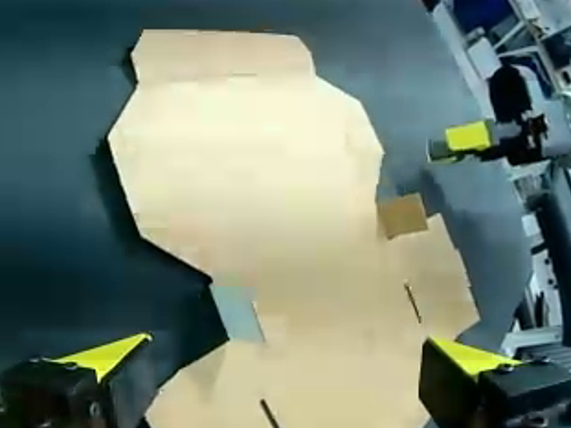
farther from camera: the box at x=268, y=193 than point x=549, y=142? No.
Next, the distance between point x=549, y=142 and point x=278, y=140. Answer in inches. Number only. 11
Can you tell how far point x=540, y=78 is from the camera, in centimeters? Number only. 335
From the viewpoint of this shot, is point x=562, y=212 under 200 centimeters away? Yes.
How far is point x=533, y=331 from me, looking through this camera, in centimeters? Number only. 132
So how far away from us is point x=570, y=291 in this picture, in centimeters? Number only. 109
